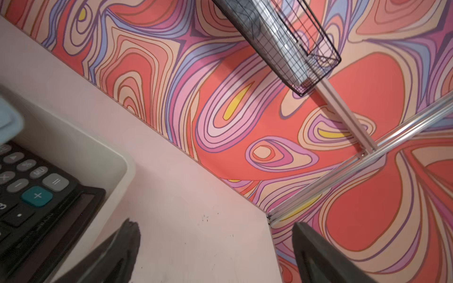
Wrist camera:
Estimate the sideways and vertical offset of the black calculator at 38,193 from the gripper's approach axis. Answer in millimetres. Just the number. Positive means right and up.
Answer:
-212, -46
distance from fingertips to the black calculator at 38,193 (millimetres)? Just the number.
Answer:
230
